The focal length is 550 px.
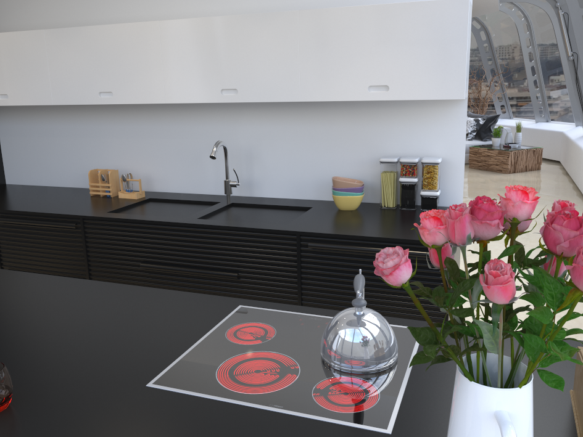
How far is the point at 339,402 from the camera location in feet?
4.37

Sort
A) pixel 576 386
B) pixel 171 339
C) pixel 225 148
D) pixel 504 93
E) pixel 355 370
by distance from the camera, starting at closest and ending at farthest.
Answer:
1. pixel 576 386
2. pixel 355 370
3. pixel 171 339
4. pixel 225 148
5. pixel 504 93

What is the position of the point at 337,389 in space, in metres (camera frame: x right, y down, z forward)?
(0.12, 0.43, 1.39)

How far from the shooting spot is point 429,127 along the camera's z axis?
11.0ft

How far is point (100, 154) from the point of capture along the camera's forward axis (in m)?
4.26

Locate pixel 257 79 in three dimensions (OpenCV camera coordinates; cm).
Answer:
(-21, -84, 330)

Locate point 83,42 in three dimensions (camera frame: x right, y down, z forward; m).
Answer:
(-1.40, -1.19, 3.68)

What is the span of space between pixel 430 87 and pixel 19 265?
290cm

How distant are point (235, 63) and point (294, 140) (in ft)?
2.16

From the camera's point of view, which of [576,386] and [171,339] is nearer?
[576,386]

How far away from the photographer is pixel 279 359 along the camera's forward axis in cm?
155

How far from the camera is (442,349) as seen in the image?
860 millimetres

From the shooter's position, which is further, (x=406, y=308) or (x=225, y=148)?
(x=225, y=148)

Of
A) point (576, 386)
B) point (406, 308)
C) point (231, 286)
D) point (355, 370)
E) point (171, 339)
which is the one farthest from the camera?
point (231, 286)

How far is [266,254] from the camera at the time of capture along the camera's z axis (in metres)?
3.03

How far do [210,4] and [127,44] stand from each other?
0.62 metres

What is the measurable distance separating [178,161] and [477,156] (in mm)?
7637

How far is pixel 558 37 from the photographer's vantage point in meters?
10.2

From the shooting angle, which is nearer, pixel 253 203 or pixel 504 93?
pixel 253 203

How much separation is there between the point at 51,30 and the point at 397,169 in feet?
8.31

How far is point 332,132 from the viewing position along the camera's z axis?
11.7 ft

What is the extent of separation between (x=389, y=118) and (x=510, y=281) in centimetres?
282

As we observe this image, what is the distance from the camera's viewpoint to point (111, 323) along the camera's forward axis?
5.98 feet
